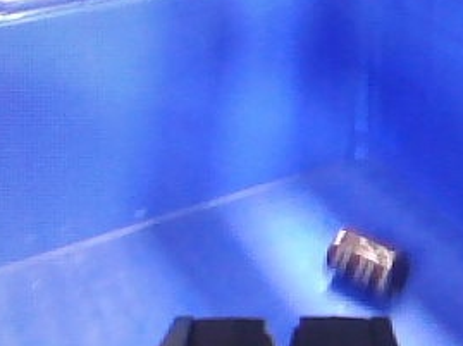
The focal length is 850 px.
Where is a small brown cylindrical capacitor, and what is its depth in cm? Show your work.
Position in the image: (365, 264)
Edge pixels: (330, 245), (404, 282)
Size in pixels = sqrt((404 - 330)^2 + (282 - 245)^2) = 83 px
Actual size: about 4.8 cm
Distance = focal length * actual size / size in pixels = 850 * 4.8 / 83 = 49.2 cm
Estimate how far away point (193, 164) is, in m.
0.567
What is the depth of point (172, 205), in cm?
57.4
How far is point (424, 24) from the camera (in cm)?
53.6
